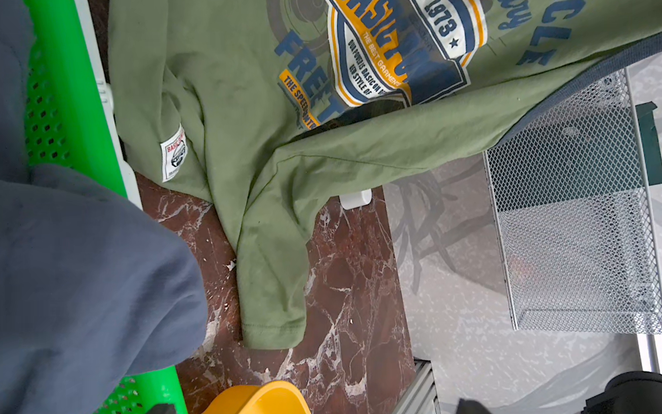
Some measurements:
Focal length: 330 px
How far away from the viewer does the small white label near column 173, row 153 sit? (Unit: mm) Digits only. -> 280
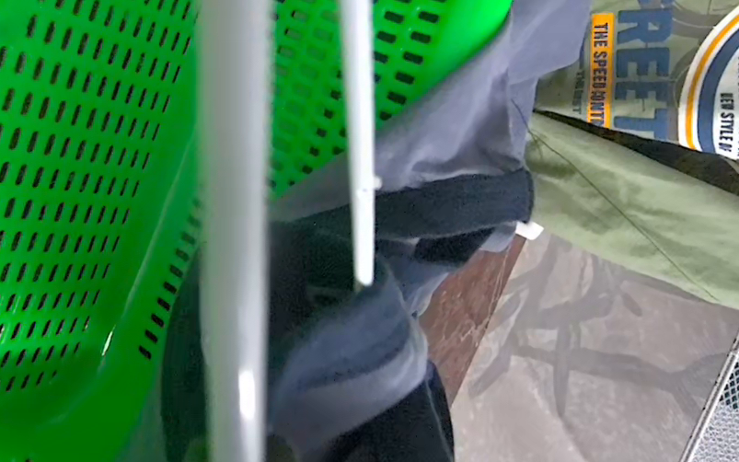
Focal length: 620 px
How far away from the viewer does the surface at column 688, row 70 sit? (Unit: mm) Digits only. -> 395
